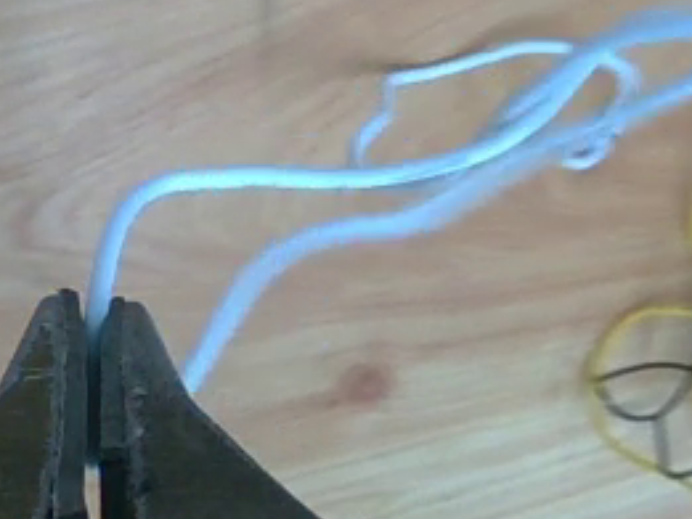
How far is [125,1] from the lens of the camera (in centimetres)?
21.2

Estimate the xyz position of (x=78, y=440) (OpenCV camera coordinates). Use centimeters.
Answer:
(-2.3, 1.5, 9.6)

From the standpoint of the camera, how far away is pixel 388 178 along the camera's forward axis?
26.3 centimetres

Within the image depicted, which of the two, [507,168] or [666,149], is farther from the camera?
[666,149]

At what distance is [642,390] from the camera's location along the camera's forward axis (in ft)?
1.112

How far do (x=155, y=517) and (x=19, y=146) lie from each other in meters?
0.145

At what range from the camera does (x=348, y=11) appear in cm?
24.1

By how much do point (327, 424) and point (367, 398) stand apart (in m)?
0.012

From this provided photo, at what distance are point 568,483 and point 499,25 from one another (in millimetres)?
137

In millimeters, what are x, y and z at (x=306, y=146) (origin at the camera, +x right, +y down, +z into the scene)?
(-9, -24, 247)

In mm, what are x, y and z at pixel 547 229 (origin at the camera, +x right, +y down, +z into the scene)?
(47, -8, 296)

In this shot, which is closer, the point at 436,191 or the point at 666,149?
the point at 436,191

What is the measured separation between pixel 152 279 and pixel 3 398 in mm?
135

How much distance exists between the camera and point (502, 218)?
0.286 metres

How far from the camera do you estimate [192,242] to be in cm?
24.0

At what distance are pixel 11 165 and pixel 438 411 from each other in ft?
0.439

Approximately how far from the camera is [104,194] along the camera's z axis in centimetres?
22.4

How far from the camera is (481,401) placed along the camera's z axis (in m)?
0.305

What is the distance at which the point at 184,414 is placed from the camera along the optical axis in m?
0.103

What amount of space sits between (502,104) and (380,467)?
9.4 centimetres
